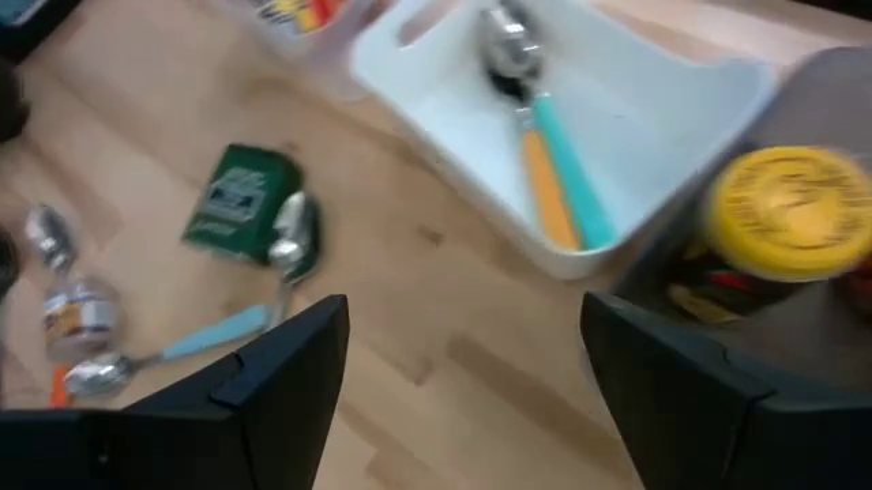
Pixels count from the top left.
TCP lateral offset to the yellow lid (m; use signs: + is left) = -0.11
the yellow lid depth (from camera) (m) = 0.15
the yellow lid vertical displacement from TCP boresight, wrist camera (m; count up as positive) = +0.01
